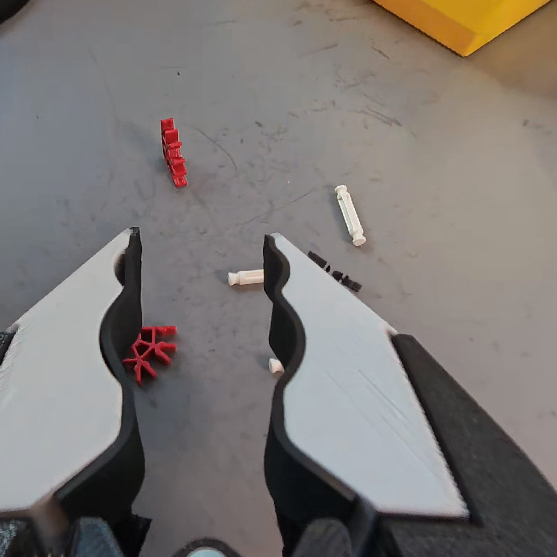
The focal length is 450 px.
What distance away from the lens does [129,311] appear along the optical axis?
10.2 centimetres

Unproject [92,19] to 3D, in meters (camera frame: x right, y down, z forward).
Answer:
(-0.122, -0.168, 0.281)

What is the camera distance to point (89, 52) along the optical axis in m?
0.265

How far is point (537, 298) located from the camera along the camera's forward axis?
22.9 centimetres

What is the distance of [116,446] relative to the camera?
6.7 centimetres

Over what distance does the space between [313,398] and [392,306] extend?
0.460 feet

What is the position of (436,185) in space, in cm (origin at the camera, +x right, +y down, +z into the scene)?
(7.9, -4.8, 25.5)

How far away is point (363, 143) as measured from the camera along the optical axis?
0.262 m

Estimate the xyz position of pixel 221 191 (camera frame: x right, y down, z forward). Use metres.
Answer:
(-0.031, -0.044, 0.230)

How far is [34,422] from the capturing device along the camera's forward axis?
0.068 metres

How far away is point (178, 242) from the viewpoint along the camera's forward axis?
21.1cm

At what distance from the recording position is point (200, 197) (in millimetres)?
226

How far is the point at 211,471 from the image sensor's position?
0.166 m
